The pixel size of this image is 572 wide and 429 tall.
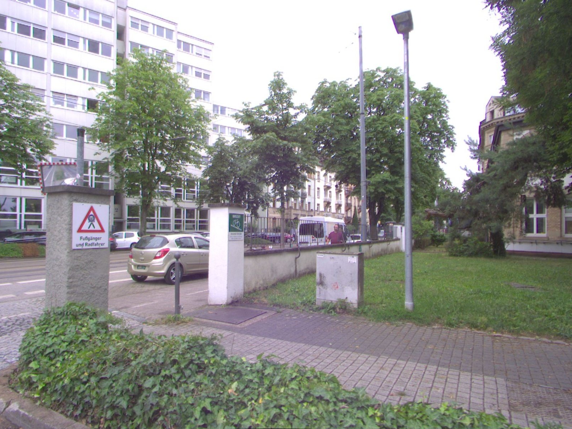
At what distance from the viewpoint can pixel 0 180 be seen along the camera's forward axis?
1149 inches

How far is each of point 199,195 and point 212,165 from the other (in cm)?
765

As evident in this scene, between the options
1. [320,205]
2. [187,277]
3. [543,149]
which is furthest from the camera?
[320,205]

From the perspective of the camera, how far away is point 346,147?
29464mm

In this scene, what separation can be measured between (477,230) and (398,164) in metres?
16.1

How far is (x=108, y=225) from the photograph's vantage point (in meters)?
4.36

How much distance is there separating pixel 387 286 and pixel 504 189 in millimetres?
10674

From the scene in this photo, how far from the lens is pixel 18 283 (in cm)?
974

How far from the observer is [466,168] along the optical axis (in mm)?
17807

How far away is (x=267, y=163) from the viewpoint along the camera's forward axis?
1743 cm

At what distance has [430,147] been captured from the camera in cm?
3119

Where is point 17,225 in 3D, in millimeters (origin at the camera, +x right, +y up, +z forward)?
(-23507, -890, 29783)

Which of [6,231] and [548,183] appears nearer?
[548,183]

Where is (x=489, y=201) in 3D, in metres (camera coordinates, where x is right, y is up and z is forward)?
(9.51, 0.59, 16.82)

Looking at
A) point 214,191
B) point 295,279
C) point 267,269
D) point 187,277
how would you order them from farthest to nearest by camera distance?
1. point 214,191
2. point 187,277
3. point 295,279
4. point 267,269

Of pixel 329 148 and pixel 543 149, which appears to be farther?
pixel 329 148

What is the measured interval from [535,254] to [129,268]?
20.2m

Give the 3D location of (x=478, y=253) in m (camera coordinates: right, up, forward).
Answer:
(9.53, -1.89, 17.82)

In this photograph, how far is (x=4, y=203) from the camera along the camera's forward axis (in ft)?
109

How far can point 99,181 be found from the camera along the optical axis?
33648mm

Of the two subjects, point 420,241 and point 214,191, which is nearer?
point 420,241

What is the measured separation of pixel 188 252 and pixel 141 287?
184cm

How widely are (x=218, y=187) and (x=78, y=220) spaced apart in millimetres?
34500
